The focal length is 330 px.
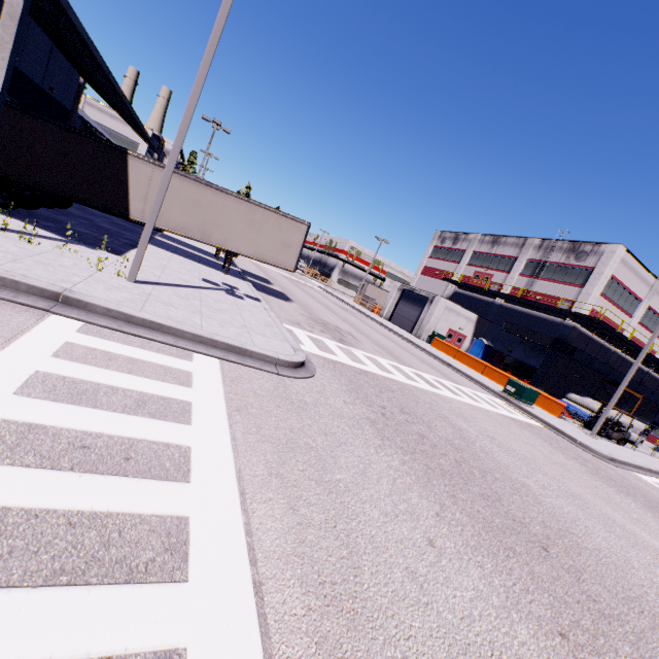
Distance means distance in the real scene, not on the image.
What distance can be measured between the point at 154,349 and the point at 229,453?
2.94 metres

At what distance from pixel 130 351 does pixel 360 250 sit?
72.7 metres

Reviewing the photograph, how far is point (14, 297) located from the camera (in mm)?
5441

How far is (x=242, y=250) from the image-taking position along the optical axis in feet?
56.2

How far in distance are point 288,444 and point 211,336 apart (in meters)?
3.33

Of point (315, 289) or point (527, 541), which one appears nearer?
point (527, 541)

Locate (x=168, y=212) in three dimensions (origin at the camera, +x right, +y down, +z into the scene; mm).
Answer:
(-7550, -5475, 15438)

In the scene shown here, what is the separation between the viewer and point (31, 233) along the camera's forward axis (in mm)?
8734

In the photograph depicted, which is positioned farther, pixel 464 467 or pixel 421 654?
pixel 464 467

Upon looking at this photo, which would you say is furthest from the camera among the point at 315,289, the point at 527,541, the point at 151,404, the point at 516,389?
the point at 315,289

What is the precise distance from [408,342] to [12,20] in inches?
1039

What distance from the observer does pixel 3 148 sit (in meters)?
12.8

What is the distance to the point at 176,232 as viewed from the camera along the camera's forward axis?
15.8m

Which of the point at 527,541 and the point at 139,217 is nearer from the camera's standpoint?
the point at 527,541

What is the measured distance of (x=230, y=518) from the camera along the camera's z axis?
3.24 meters

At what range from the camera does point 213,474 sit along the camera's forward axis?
3715 millimetres

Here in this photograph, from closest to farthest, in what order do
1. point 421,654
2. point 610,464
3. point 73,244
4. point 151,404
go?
point 421,654
point 151,404
point 73,244
point 610,464

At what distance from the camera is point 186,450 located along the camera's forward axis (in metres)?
3.89

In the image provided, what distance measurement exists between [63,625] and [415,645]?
266cm

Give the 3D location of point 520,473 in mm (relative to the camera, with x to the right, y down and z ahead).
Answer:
(4878, 3668, 8414)

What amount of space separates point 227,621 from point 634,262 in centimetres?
4067

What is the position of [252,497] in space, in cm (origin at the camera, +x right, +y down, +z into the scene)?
(-85, 186, 363)

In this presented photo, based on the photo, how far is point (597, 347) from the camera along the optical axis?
32219mm
